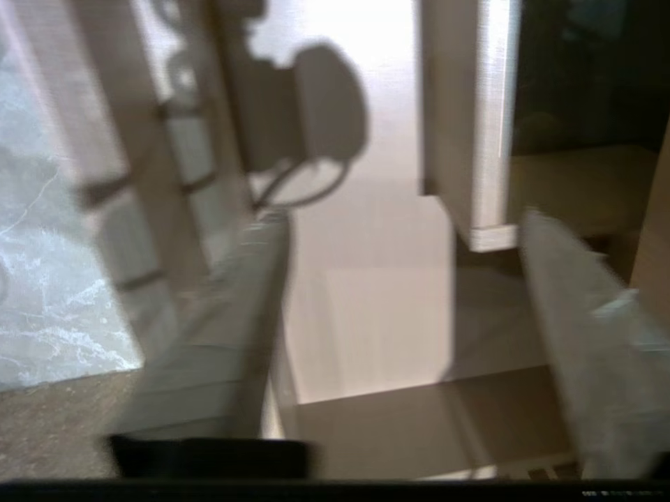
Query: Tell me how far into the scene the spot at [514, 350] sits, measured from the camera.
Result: Looks like 53.3 cm.
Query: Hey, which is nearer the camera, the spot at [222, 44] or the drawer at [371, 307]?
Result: The spot at [222, 44] is closer.
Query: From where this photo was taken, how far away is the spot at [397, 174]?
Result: The camera is 41.5 cm from the spot at [397, 174].
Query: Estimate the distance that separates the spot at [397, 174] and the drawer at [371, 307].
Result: Looks like 15.0 cm.
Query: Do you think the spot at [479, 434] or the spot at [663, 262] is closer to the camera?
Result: The spot at [663, 262] is closest.
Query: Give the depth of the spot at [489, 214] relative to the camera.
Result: I'd estimate 29.8 cm.
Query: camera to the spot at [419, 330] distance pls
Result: 50.6 cm or so.
